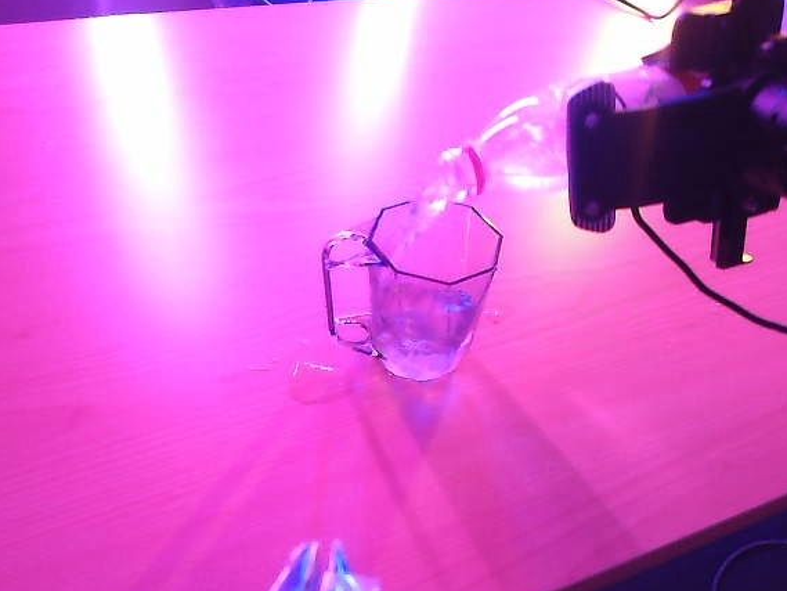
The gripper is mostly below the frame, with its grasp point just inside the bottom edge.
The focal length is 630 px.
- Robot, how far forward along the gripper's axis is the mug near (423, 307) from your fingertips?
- 262 mm.
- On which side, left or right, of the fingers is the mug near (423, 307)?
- Right.
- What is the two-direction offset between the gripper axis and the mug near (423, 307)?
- 30 mm right / 94 mm down.
